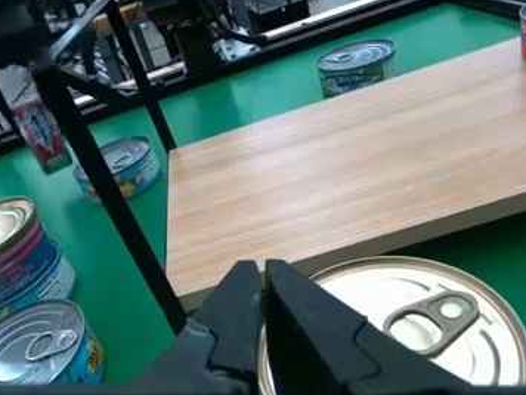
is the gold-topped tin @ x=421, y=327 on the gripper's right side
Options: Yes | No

Yes

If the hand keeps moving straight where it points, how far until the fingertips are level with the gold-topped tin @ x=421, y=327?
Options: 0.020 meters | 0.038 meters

0.038 meters

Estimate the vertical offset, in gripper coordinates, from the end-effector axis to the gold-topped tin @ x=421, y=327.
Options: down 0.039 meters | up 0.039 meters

down 0.039 meters

